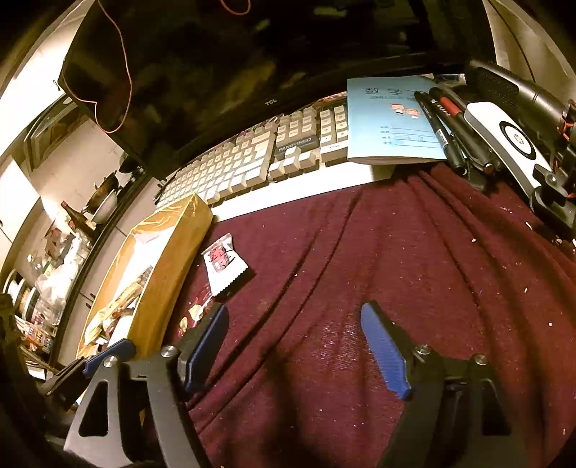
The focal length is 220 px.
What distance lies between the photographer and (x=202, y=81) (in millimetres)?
250

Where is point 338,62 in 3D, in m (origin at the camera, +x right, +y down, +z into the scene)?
(0.059, -0.244, 0.212)

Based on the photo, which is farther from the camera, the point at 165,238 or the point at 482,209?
the point at 165,238

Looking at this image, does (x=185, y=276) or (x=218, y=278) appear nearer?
(x=218, y=278)

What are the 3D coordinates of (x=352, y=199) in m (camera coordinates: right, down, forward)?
(0.051, -0.041, 0.182)

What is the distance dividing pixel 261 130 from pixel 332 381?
32.3 cm

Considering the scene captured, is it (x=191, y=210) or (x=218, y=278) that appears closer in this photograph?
(x=218, y=278)

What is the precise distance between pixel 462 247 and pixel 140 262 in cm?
44.4

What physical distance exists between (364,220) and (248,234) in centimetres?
11.6

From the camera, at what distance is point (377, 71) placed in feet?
0.692

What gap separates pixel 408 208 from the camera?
0.148 metres

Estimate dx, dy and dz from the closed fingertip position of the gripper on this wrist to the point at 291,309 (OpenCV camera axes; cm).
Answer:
(-0.3, 0.5, 1.6)

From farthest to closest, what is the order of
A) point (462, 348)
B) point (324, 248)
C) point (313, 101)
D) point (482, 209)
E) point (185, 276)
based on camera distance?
point (313, 101) > point (185, 276) > point (324, 248) > point (482, 209) > point (462, 348)

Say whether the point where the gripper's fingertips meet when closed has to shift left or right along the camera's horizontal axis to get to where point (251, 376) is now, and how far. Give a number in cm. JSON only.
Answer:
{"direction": "left", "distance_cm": 2.8}

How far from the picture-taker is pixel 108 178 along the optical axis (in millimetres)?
931

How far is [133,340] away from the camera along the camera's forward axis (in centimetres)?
14.4

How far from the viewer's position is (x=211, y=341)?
0.296 ft

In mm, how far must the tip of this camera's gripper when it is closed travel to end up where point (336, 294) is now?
28

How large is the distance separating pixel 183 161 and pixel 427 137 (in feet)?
1.443

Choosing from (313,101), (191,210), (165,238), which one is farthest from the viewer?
(165,238)

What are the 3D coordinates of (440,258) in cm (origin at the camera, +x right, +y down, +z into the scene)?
(9.0, 0.7, 11.5)

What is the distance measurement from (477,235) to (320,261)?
111 millimetres

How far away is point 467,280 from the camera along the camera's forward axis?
0.317 ft

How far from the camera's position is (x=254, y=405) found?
0.367 feet

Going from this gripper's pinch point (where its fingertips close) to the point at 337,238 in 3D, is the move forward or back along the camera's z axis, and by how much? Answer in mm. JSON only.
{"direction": "forward", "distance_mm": 35}

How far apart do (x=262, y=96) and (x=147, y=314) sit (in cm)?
32.1

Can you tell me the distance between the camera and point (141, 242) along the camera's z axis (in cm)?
36.8
